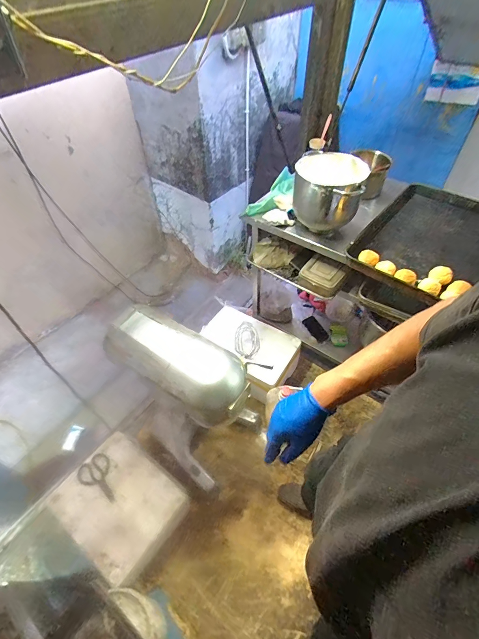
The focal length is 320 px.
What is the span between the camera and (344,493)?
1.172 feet

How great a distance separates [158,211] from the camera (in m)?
2.503

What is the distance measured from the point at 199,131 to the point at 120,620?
218.9 cm

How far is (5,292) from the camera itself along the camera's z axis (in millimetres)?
2391

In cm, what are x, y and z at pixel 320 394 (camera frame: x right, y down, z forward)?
(12.2, 11.3, 48.4)

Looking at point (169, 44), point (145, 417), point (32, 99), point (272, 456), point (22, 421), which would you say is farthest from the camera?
point (22, 421)

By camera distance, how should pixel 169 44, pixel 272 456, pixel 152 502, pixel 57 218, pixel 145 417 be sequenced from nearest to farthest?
pixel 272 456
pixel 169 44
pixel 152 502
pixel 145 417
pixel 57 218

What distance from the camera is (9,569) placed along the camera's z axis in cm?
113.6

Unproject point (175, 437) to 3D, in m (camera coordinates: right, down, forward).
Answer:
(-0.254, 0.466, 1.265)

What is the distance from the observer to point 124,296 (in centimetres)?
260.8

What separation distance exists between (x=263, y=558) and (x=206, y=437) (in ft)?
1.586

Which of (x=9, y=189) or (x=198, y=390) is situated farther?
(x=9, y=189)

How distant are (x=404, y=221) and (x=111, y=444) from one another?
1.392m

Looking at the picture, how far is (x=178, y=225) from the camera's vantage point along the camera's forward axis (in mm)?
2516

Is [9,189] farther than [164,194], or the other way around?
[164,194]

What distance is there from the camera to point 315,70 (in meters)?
1.094

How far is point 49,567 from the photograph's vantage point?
1.156 meters

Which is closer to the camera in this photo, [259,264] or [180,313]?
[259,264]

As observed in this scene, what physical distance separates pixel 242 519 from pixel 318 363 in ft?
2.528

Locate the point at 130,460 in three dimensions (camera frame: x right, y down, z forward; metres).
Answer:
(-0.411, 0.531, 1.204)

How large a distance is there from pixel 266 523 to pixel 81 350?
2027 millimetres

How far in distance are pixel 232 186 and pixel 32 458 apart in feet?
7.169

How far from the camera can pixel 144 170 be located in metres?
2.362
